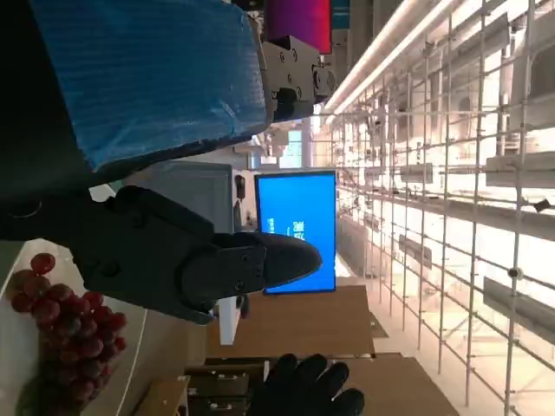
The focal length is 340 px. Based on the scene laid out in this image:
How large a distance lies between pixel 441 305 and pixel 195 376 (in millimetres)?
2660

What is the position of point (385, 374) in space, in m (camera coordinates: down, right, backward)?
(1.480, 0.980, -3.033)

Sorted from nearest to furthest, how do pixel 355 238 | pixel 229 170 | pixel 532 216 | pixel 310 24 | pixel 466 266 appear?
pixel 229 170
pixel 310 24
pixel 532 216
pixel 466 266
pixel 355 238

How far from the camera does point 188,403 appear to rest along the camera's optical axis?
2.80 m

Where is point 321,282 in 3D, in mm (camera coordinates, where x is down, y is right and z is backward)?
(322, 201, -1526)

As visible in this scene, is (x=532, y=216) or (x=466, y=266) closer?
(x=532, y=216)

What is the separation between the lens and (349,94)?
5.07 metres

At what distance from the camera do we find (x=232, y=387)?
291.5 cm

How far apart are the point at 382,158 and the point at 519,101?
2.17 meters

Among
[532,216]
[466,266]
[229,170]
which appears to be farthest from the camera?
[466,266]

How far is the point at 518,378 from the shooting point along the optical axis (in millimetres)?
2812

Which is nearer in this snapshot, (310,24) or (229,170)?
(229,170)

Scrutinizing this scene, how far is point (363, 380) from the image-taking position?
2.99 metres

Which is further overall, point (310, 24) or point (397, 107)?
point (397, 107)

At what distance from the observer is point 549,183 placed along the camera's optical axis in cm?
243.7

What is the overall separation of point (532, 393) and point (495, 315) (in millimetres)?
663

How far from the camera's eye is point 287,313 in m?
3.69

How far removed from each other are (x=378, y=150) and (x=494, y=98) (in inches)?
79.54

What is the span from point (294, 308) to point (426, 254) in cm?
172.3

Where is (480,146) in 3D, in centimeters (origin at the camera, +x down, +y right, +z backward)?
(-60.9, 193.8, -319.6)

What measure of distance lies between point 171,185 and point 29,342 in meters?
0.92

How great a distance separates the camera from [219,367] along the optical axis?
3105 millimetres

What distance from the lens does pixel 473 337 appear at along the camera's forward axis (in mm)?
3351
